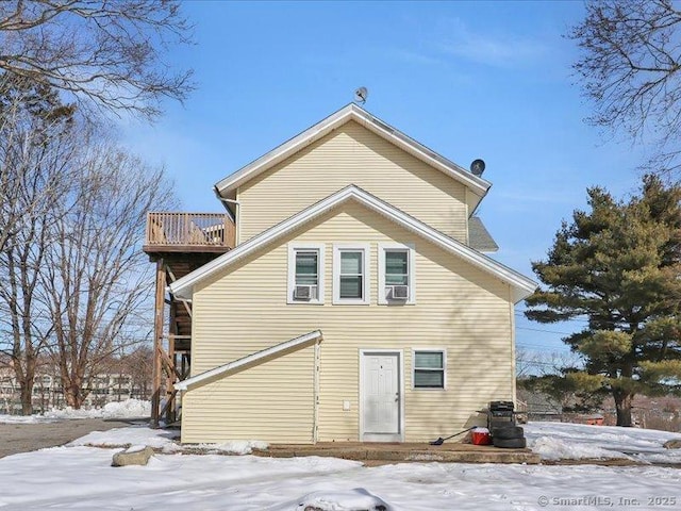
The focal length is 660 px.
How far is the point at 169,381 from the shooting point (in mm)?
20031

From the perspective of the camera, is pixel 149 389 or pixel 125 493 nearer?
pixel 125 493

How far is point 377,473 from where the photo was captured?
445 inches

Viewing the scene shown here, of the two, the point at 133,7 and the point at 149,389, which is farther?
the point at 149,389

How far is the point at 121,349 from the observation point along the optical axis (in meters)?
37.2

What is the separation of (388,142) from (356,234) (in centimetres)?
396

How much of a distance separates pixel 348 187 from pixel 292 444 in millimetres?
5913

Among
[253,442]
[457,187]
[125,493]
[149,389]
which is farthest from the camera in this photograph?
[149,389]

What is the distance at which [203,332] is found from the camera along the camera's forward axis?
1541cm

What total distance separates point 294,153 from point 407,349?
6.61 metres

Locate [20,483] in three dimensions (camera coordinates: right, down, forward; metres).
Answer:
(-4.57, 3.26, 9.49)

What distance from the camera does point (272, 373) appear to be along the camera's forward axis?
47.8 ft

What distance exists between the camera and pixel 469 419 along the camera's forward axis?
1494 cm

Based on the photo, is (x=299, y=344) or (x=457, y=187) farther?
(x=457, y=187)

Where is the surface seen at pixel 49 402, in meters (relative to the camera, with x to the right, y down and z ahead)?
(-15.70, 7.95, 35.81)

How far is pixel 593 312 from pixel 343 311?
1551 cm

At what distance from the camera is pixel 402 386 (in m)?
15.1

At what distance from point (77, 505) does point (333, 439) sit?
7524 millimetres

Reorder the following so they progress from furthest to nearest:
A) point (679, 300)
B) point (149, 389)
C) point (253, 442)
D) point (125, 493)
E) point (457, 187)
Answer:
point (149, 389) → point (679, 300) → point (457, 187) → point (253, 442) → point (125, 493)

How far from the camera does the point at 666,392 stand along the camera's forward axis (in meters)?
24.5

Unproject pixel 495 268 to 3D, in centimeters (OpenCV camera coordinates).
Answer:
(355, 30, 1521)

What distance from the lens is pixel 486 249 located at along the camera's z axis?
21250mm

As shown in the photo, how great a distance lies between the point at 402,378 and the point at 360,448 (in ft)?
7.38
